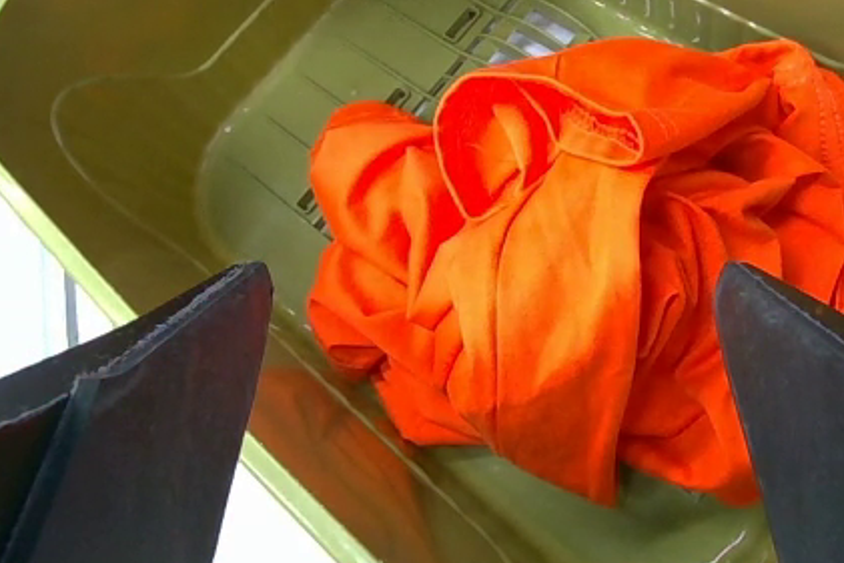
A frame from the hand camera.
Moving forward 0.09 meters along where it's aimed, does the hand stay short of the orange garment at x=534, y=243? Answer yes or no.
no
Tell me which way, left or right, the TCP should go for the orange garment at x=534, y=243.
right
